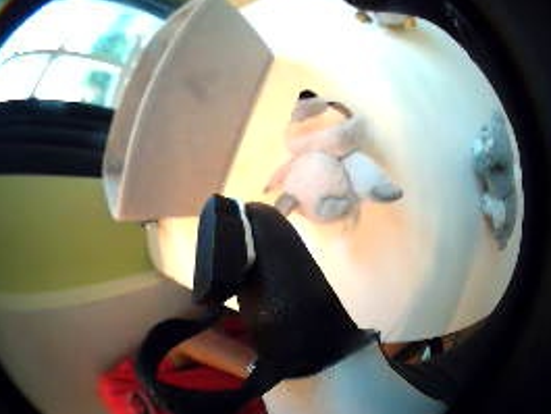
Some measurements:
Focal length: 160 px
<question>For this image, determine the depth of pixel x=84, y=250. In cm, please. Digits only.</question>
<answer>22.8</answer>
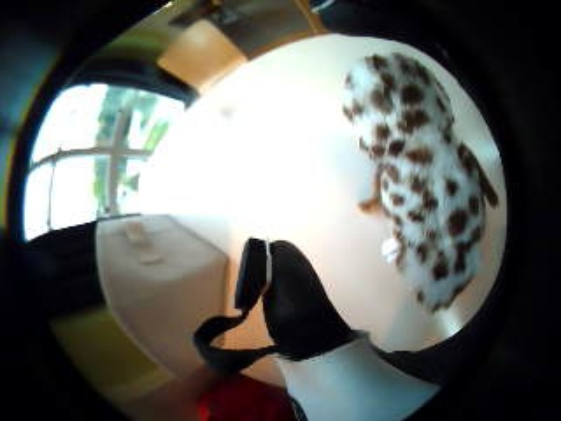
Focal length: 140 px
<question>For this image, determine the depth of pixel x=176, y=230. In cm, please. Digits only.</question>
<answer>21.1</answer>
